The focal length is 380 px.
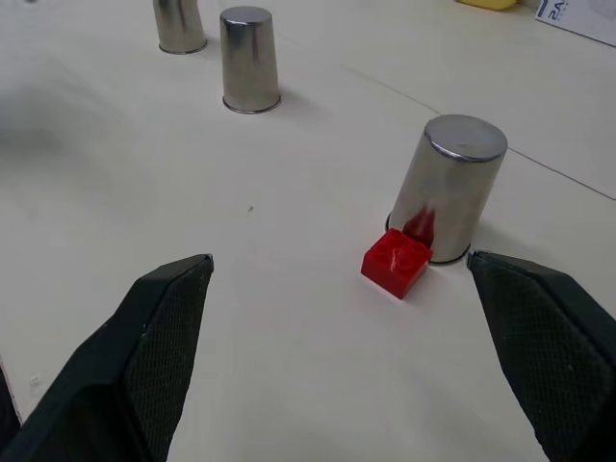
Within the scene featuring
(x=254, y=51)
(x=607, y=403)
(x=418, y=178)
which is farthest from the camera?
(x=254, y=51)

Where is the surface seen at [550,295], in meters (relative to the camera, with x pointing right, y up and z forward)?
(0.047, -0.013, 0.070)

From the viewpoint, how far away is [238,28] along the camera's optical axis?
1.017 feet

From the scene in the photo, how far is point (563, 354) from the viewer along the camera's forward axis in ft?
0.21

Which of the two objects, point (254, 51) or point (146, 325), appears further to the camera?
point (254, 51)

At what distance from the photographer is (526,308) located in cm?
7.7

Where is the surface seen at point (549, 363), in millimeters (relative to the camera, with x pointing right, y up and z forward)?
(46, -25, 69)

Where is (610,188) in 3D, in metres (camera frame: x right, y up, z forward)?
(0.244, 0.032, 0.295)

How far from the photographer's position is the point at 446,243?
8.95 inches

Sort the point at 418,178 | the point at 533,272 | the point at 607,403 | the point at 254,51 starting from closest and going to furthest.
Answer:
the point at 607,403, the point at 533,272, the point at 418,178, the point at 254,51

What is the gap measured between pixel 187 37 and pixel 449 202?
372 millimetres

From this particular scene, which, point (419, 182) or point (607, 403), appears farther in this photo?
point (419, 182)

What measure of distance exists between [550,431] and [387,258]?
0.493ft

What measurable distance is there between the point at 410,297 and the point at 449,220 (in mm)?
50

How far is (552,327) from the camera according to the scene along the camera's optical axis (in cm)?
6.8

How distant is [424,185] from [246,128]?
0.617ft

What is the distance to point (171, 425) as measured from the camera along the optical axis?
0.07 m

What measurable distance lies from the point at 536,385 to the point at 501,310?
0.059 ft

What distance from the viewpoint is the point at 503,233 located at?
10.10 inches

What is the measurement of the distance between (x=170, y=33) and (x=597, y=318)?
0.47 meters

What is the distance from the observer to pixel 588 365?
60 millimetres

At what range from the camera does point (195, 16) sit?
437 millimetres

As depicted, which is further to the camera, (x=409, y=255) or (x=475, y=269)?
(x=409, y=255)
